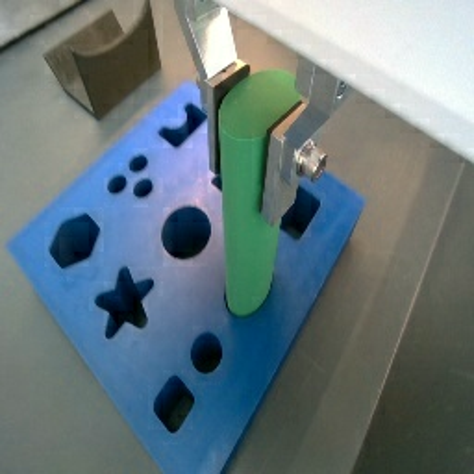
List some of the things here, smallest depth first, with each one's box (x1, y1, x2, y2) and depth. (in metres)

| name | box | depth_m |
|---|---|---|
| blue shape sorter board | [9, 83, 363, 474] | 0.216 |
| brown curved block | [44, 0, 161, 118] | 0.364 |

